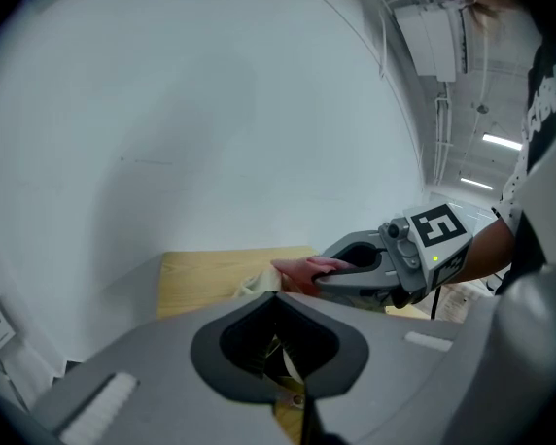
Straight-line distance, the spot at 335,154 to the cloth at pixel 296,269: 25.5 in.
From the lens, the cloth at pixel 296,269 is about 7.1 in away.
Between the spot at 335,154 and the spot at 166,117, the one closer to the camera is the spot at 166,117.
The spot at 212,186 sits 15.4 in from the camera.
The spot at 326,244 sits 32.2 in from the camera.
